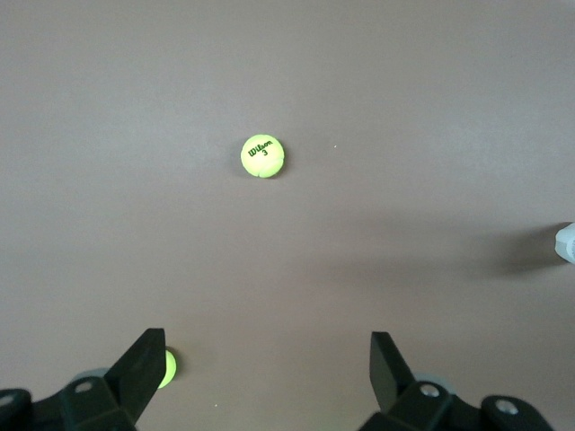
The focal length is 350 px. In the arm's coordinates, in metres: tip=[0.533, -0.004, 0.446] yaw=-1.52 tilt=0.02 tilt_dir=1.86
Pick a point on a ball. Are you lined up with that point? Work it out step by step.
Ball: at (262, 152)
Where the gripper would land: (289, 231)
Error right in the image ≈ -0.037 m
Error up in the image ≈ 0.131 m
Image right, in the arm's axes = (cos(yaw), sin(yaw)) = (cos(-1.52), sin(-1.52)) = (0.051, -0.999)
Image up, in the arm's axes = (-sin(yaw), cos(yaw)) = (0.999, 0.051)
Move = error right × image right + error up × image up = -0.037 × (0.051, -0.999) + 0.131 × (0.999, 0.051) = (0.129, 0.044) m
Goal = tip + move = (0.533, -0.004) + (0.129, 0.044) = (0.662, 0.040) m
Distance to move = √(0.129² + 0.044²) = 0.136 m
Lined up (within 0.02 m)? 0.136 ≥ 0.02, so no
